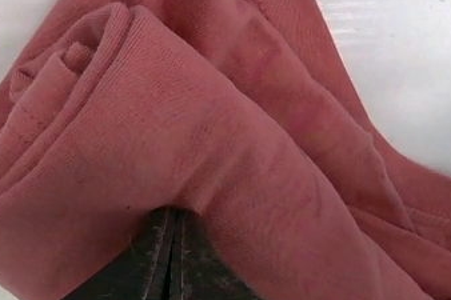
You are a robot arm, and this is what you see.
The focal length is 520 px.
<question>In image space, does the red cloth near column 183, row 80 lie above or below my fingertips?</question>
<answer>above</answer>
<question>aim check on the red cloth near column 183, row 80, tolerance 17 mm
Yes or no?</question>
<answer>no</answer>
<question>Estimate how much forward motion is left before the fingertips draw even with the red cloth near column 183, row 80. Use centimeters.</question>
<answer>about 2.1 cm</answer>
